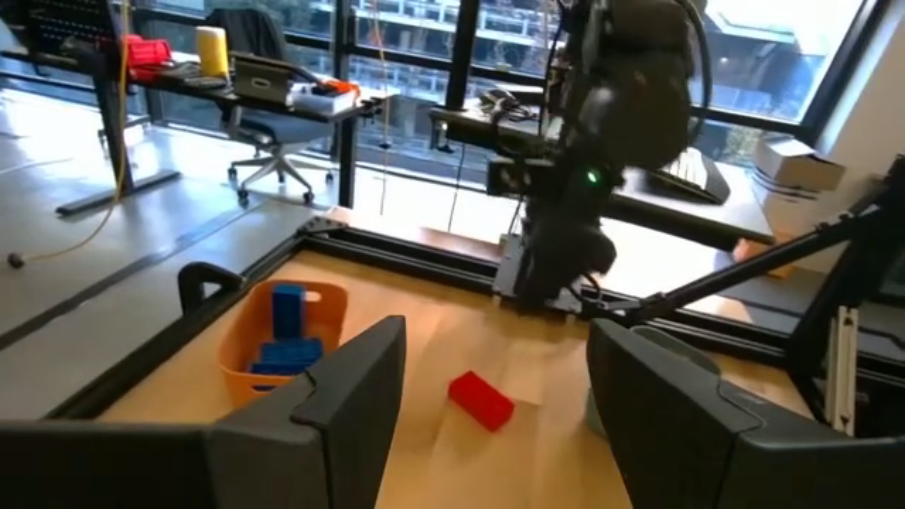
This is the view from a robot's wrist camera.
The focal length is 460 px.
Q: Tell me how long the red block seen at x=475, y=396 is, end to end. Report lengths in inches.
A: 2.6 in.
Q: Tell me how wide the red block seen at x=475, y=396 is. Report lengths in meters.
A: 0.036 m.
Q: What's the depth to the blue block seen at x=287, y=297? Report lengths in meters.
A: 0.496 m.
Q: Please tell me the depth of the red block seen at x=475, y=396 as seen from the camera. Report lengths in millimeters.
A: 471 mm.
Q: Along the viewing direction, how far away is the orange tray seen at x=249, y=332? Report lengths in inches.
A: 19.1 in.
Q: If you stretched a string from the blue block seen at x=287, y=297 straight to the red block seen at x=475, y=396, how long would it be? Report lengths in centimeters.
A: 22.8 cm.
